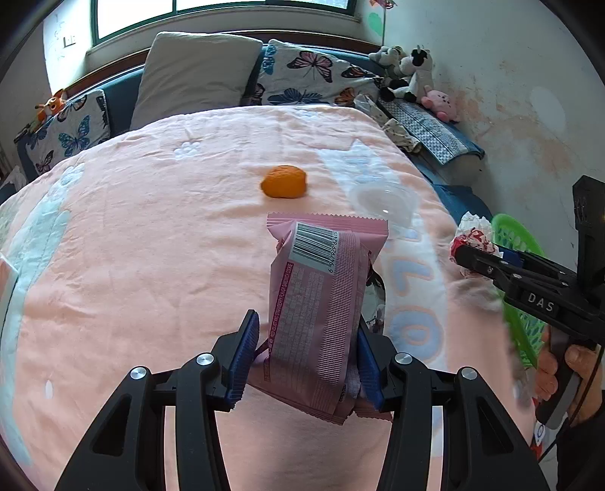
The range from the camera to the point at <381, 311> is 0.123 metres.
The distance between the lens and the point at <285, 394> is 0.091 metres.
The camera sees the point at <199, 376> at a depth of 0.064 metres.
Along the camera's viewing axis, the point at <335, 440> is 0.125 metres out.
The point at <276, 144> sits 0.291 metres from the camera.
